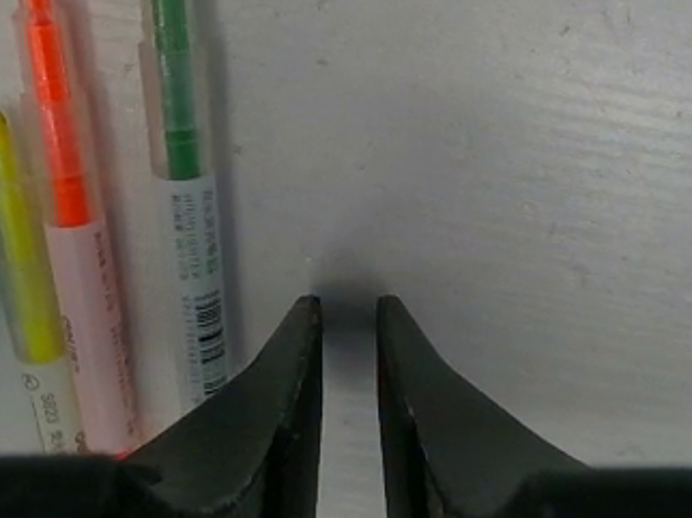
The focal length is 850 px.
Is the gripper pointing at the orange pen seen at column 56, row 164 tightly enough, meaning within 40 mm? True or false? false
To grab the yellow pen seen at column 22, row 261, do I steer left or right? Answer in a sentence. Pretty sure it's left.
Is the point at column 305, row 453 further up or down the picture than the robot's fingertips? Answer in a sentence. In the picture, the point at column 305, row 453 appears further down.
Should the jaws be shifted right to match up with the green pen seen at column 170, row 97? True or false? false
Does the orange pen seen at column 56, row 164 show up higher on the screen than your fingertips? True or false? True.
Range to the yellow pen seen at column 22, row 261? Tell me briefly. Roughly 141 mm from the viewpoint.
